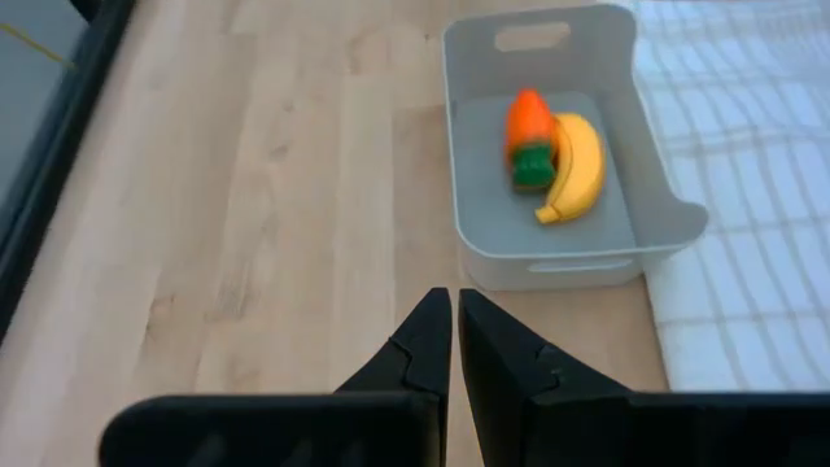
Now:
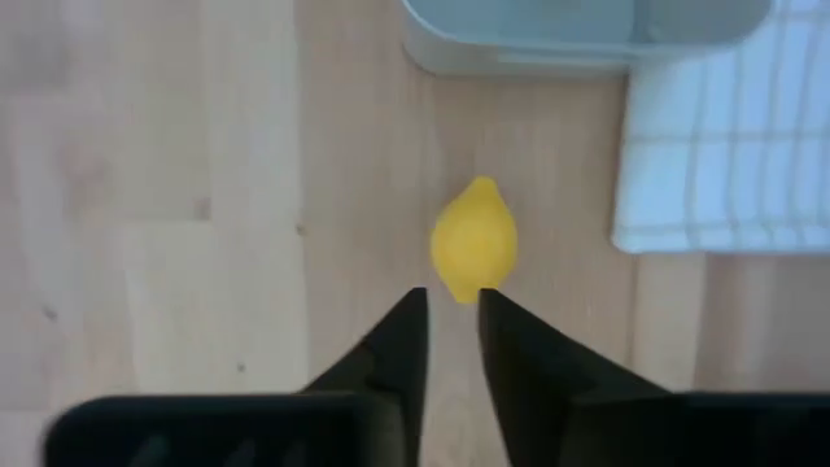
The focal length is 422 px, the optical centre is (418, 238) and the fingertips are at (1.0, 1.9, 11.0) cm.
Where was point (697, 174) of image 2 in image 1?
[734, 347]
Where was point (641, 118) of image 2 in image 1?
[663, 304]
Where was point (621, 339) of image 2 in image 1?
out of view
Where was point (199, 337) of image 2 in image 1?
out of view
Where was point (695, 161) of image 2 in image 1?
[727, 337]
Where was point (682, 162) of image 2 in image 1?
[716, 339]
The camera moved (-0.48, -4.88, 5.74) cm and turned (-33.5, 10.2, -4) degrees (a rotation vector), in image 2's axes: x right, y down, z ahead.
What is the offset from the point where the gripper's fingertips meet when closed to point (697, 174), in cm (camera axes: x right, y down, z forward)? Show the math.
Same point in image 1: (734, 347)
Lens distortion: small
Corrected for the turn = (734, 347) rotated by (33.5, -10.2, 4) degrees = (632, 112)
Shift in x = 632 - 697 = -65 px
Pixels from centre = 632 - 418 = 214 px
Depth = (focal length * move right - pixels from centre * move ahead) / shift = (422 * (-0.48) - 214 * 5.74) / (-65) = (-202.56 - 1228.36) / (-65) = -1430.92 / (-65) = 22.0 cm
Right of the camera ≈ 14.7 cm
Down from the camera ≈ -3.4 cm
Offset = (right, down, depth) - fingertips = (14.7, -3.4, 22.0) - (1.0, 1.9, 11.0) = (13.7, -5.3, 11.0) cm
Between the fingers? no
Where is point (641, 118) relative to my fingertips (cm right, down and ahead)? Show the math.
Same point in image 1: (663, 304)
Lens distortion: small
Corrected for the turn = (663, 304) rotated by (33.5, -10.2, 4) degrees = (587, 65)
Shift in x = 587 - 641 = -54 px
Pixels from centre = 587 - 418 = 169 px
Depth = (focal length * move right - pixels from centre * move ahead) / shift = (422 * (-0.48) - 169 * 5.74) / (-54) = (-202.56 - 970.06) / (-54) = -1172.62 / (-54) = 21.7 cm
Right of the camera = (x - centre x) * depth / focal length = (641 - 418) * 21.7 / 422 = 11.5 cm
Down from the camera = (y - centre y) * depth / focal length = (118 - 238) * 21.7 / 422 = -6.2 cm
Offset = (right, down, depth) - fingertips = (11.5, -6.2, 21.7) - (1.0, 1.9, 11.0) = (10.5, -8.1, 10.7) cm
Between the fingers? no
